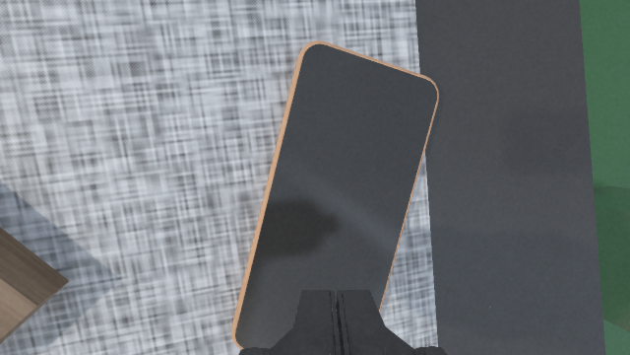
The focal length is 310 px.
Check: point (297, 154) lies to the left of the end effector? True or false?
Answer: true
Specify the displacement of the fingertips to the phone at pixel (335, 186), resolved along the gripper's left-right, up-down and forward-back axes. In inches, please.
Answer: 0 in right, 1 in up and 3 in forward from the fingertips.
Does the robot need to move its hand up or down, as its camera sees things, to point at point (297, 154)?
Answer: I'd say up.
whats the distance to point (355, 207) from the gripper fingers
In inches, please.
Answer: Distance is 3 in.
